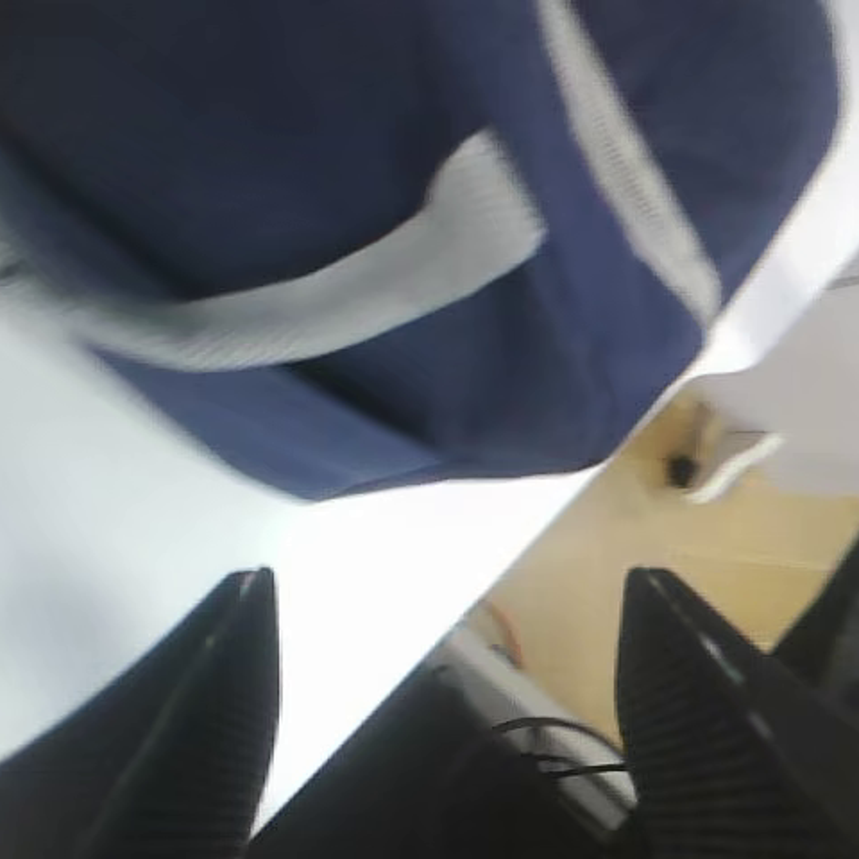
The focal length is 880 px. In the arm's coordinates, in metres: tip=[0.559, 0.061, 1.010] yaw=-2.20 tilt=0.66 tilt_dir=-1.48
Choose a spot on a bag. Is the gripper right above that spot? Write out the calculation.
Bag: at (392, 242)
Going straight down, the gripper lands at: (126, 514)
Gap right in the picture ≈ 0.005 m
Gap up in the picture ≈ 0.061 m
Picture right, in the arm's axes = (cos(yaw), sin(yaw)) = (cos(-2.20), sin(-2.20)) = (-0.589, -0.808)
Picture up, in the arm's axes = (-sin(yaw), cos(yaw)) = (0.808, -0.589)
Move = gap right · picture right + gap up · picture up = 0.005 · (-0.589, -0.808) + 0.061 · (0.808, -0.589) = (0.046, -0.040) m
Target = tip + move = (0.559, 0.061) + (0.046, -0.040) = (0.605, 0.021) m
Length of the move = √(0.046² + (-0.040)²) = 0.061 m
Lined up (within 0.02 m)? 0.061 ≥ 0.02, so no
